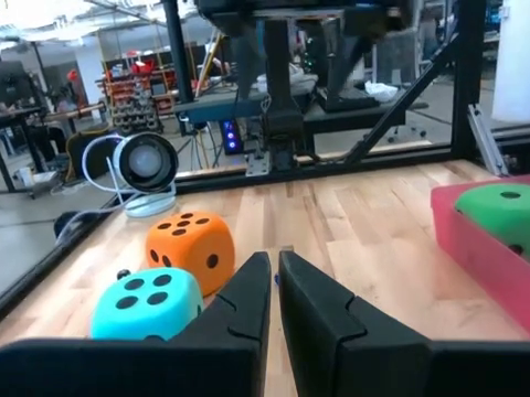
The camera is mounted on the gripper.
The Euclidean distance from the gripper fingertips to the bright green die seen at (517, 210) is 13 inches.
